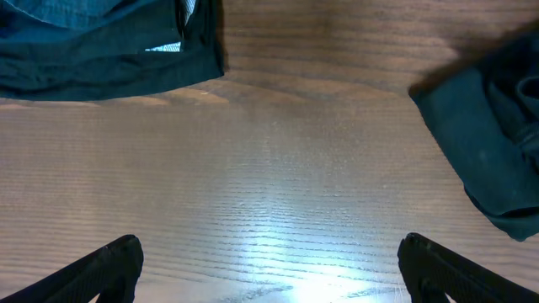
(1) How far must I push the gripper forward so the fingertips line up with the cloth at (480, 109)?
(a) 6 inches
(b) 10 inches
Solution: (a)
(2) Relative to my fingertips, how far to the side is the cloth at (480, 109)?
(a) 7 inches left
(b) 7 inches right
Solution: (b)
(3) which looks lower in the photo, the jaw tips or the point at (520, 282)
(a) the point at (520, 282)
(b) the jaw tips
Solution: (a)
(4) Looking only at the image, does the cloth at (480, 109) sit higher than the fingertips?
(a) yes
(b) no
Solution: (a)
